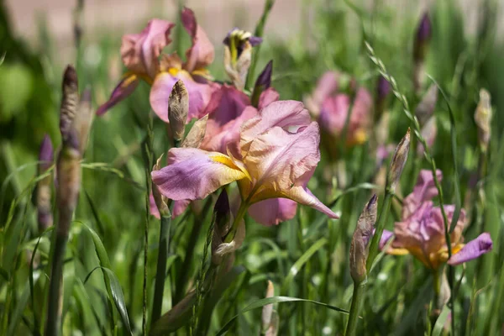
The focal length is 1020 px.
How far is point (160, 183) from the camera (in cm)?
59.9
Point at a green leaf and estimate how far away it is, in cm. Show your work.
Pixel: (301, 263)
Edge pixels: (281, 291), (322, 238)
Size in the image = sqrt((322 - 281)**2 + (291 - 238)**2) = 67 px
Actual size ~ 5.0 cm
Depth = focal length * actual size / size in the image = 1020 * 5.0 / 67 = 76.1 cm
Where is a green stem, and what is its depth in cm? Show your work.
Pixel: (161, 266)
Edge pixels: (151, 326), (172, 202)
Size in the image = sqrt((172 - 151)**2 + (326 - 202)**2) = 126 px
Actual size ~ 8.0 cm
Depth = focal length * actual size / size in the image = 1020 * 8.0 / 126 = 64.8 cm
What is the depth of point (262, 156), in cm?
62.2
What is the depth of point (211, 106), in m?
0.685
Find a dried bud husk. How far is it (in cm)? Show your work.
Pixel: (44, 186)
Edge pixels: (41, 232), (46, 135)
Size in the image = sqrt((46 - 41)**2 + (232 - 135)**2) = 97 px
Actual size ~ 7.3 cm
Depth = focal length * actual size / size in the image = 1020 * 7.3 / 97 = 76.8 cm
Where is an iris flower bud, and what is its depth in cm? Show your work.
Pixel: (362, 240)
Edge pixels: (354, 280), (373, 195)
Size in the image = sqrt((373 - 354)**2 + (280 - 195)**2) = 87 px
Actual size ~ 5.2 cm
Depth = focal length * actual size / size in the image = 1020 * 5.2 / 87 = 61.0 cm
